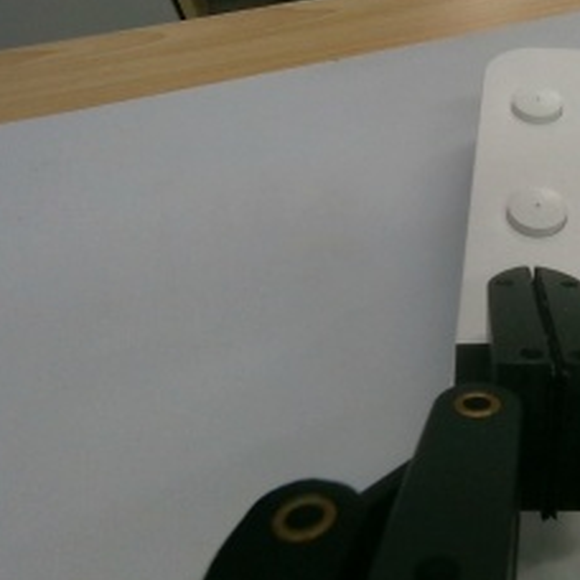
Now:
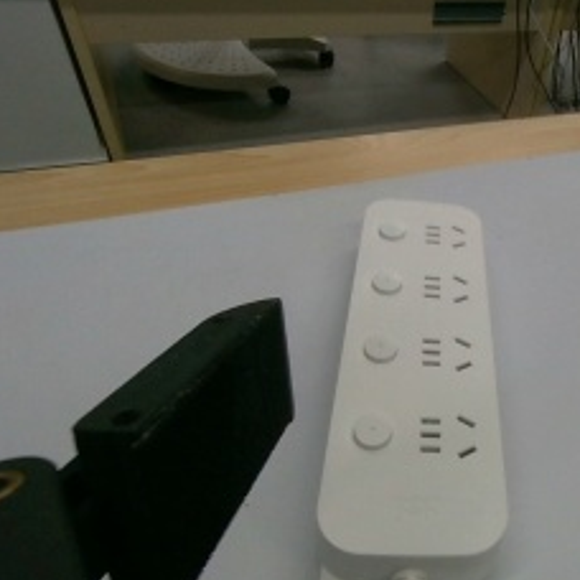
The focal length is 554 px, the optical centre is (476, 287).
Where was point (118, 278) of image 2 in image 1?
[89, 208]
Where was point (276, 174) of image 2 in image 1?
[344, 33]
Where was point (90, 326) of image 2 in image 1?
[35, 295]
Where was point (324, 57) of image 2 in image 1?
out of view
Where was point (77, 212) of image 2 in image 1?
[67, 105]
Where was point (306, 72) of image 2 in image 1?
out of view
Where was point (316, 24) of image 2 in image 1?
out of view
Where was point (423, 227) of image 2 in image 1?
out of view
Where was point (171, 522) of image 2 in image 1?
on the gripper
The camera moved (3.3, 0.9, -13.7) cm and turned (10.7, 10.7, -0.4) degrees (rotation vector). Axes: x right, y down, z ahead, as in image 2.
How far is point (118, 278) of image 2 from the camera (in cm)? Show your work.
Same point in image 1: (89, 208)
Lens distortion: small
Without the rotation = (89, 208) rotated by (-10.7, -10.7, 0.4) degrees = (-84, 304)
Disparity in x = -84 - 118 = -202 px
Pixels from centre = -84 - 476 = -560 px
Depth = (focal length * move right - pixels from centre * move ahead) / disparity = (554 * 3.3 - (-560) * (-13.7)) / (-202) = (1828.2 - 7672) / (-202) = -5843.8 / (-202) = 28.9 cm
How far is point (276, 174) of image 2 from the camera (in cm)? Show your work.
Same point in image 1: (344, 33)
Lens distortion: small
Without the rotation = (344, 33) rotated by (-10.7, -10.7, 0.4) degrees = (243, 137)
Disparity in y = 137 - 174 = -37 px
Pixels from centre = 137 - 287 = -150 px
Depth = (focal length * move down - pixels from centre * move ahead) / disparity = (554 * 0.9 - (-150) * (-13.7)) / (-37) = (498.6 - 2055) / (-37) = -1556.4 / (-37) = 42.1 cm
